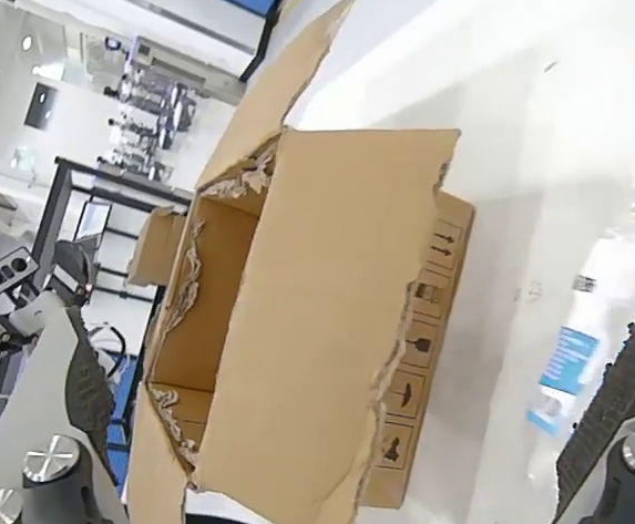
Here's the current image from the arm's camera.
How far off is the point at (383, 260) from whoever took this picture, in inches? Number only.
10.8
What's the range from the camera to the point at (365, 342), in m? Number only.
0.272
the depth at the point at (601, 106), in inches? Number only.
12.4
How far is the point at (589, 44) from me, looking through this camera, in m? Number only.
0.337
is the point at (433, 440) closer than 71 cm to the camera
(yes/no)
Yes
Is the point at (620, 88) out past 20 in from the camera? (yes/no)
No
